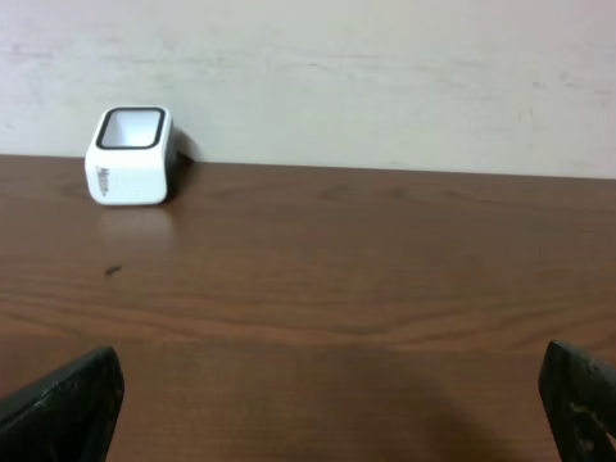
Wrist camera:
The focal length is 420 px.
The 3D distance between the surface at 123,153 and the surface at 212,438 comes to 34cm.
The distance from the camera to the surface at 123,153 is 47cm.
The surface at 318,356 appears at a camera distance of 31cm.
In the comparison between the surface at 583,245 and the surface at 594,114, the closer to the camera is the surface at 583,245.
The scene depth at the surface at 67,112 is 59cm.
Between the surface at 212,438 and the surface at 140,334, the one lying at greater depth is the surface at 140,334.
